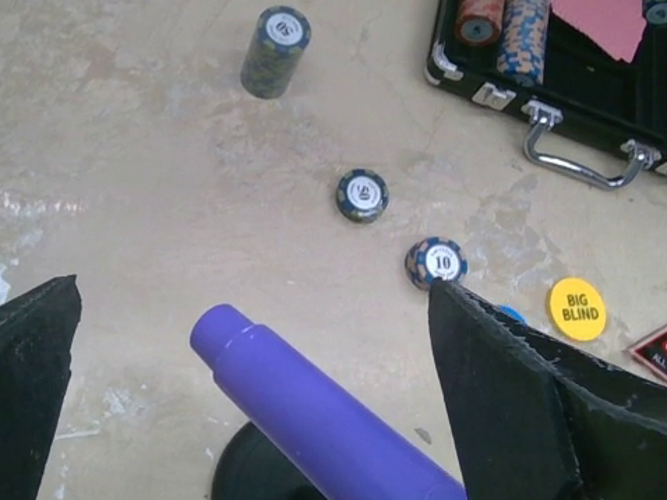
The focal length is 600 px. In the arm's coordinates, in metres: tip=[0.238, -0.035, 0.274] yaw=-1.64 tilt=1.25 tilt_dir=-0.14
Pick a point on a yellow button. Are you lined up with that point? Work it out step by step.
Yellow button: at (578, 312)
Going straight down, the gripper lands at: (210, 348)
Gap right in the image ≈ 0.303 m
Gap up in the image ≈ 0.061 m
Image right, in the arm's axes = (cos(yaw), sin(yaw)) = (cos(-1.64), sin(-1.64)) = (-0.069, -0.998)
Image up, in the arm's axes = (-sin(yaw), cos(yaw)) = (0.998, -0.069)
Move = gap right · image right + gap up · image up = 0.303 · (-0.069, -0.998) + 0.061 · (0.998, -0.069) = (0.040, -0.307) m
Goal = tip + move = (0.238, -0.035) + (0.040, -0.307) = (0.278, -0.342) m
Length of the move = √(0.040² + (-0.307)²) = 0.310 m
Lined up (within 0.02 m)? 0.310 ≥ 0.02, so no
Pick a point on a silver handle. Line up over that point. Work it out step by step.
Silver handle: at (544, 115)
Going straight down, the gripper lands at: (210, 348)
Gap right in the image ≈ 0.279 m
Gap up in the image ≈ 0.216 m
Image right, in the arm's axes = (cos(yaw), sin(yaw)) = (cos(-1.64), sin(-1.64)) = (-0.069, -0.998)
Image up, in the arm's axes = (-sin(yaw), cos(yaw)) = (0.998, -0.069)
Move = gap right · image right + gap up · image up = 0.279 · (-0.069, -0.998) + 0.216 · (0.998, -0.069) = (0.196, -0.293) m
Goal = tip + move = (0.238, -0.035) + (0.196, -0.293) = (0.434, -0.328) m
Length of the move = √(0.196² + (-0.293)²) = 0.353 m
Already lined up (within 0.02 m)? 0.353 ≥ 0.02, so no
